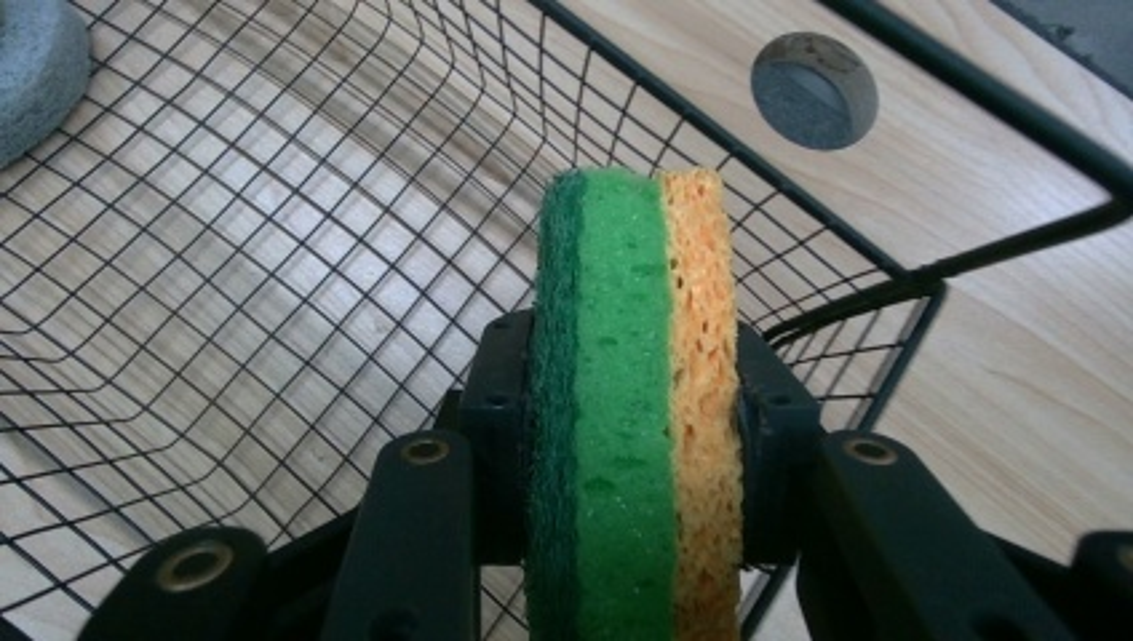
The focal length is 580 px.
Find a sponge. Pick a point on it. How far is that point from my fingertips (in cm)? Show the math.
Where the fingertips would meet: at (611, 364), depth ≈ 11.2 cm
Sponge: at (634, 474), depth ≈ 7.2 cm
Ahead = object depth − fingertip depth = 7.2 − 11.2 = -4.0 cm
Right of the fingertips ≈ 0.0 cm
Down from the fingertips ≈ 1.1 cm
Total distance = √(ahead² + right² + down²) = √((-4.0)² + 0.0² + 1.1²) = 4.1 cm
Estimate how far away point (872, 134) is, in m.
0.211
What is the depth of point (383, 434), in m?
0.172
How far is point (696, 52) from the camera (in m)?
0.211
